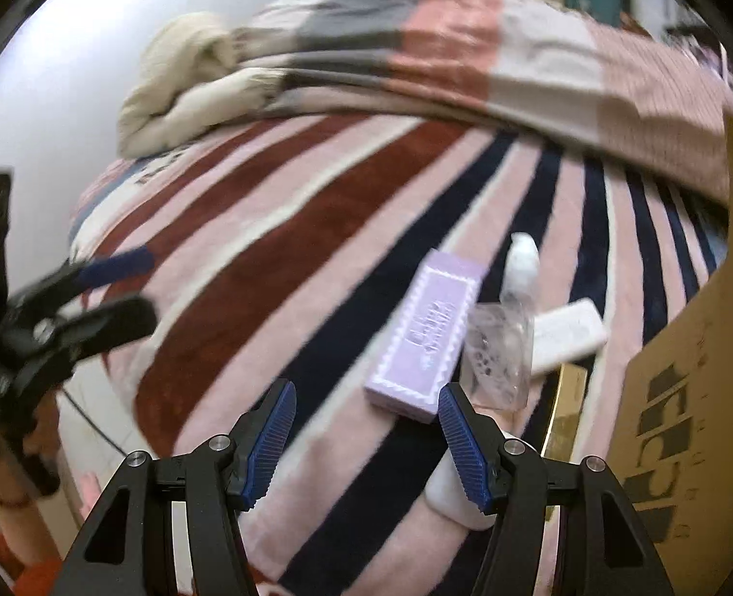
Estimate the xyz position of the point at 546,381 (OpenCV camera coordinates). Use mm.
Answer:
(107, 48, 149)

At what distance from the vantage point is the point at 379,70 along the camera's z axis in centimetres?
36.5

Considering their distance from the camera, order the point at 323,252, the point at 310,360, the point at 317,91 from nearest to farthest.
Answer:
the point at 310,360
the point at 323,252
the point at 317,91

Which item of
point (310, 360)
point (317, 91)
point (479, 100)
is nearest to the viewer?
point (310, 360)

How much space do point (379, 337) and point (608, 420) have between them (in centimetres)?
15.7

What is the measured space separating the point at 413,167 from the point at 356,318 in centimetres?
19.3

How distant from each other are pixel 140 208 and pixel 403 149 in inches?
15.09

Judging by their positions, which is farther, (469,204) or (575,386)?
(469,204)

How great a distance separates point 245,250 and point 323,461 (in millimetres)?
179

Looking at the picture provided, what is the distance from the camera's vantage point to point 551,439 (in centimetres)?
11.7

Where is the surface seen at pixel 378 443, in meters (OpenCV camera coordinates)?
(0.006, 0.075, 0.142)

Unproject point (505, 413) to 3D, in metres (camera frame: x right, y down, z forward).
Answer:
(0.066, 0.054, 0.122)

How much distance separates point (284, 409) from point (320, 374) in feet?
0.223

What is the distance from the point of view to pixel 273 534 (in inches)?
4.52

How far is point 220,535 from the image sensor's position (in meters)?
0.042

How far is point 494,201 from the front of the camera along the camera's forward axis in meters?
0.250

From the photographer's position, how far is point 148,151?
1.546ft

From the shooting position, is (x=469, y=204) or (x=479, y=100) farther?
(x=479, y=100)

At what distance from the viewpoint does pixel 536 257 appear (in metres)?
0.183

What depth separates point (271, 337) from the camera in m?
0.183

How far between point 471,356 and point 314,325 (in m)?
0.097

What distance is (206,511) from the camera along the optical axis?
4.7 cm

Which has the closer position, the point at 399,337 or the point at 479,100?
the point at 399,337
